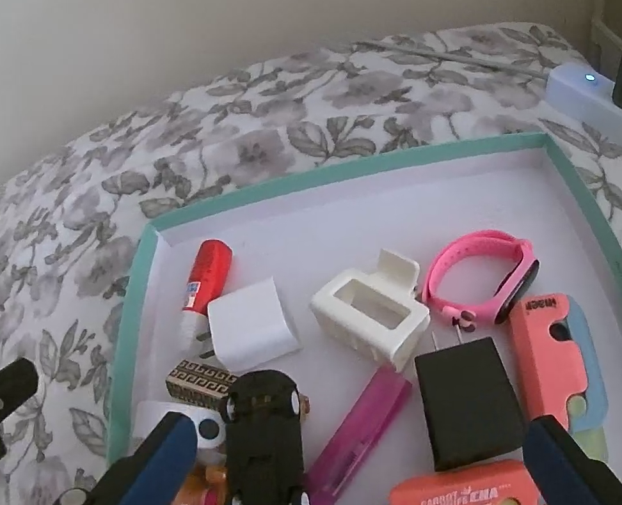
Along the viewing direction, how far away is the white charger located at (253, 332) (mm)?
195
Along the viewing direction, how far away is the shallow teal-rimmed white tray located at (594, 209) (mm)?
181
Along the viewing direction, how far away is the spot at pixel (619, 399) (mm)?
141
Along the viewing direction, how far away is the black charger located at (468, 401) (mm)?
144
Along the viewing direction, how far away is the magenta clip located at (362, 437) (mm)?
164
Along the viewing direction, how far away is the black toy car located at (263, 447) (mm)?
146
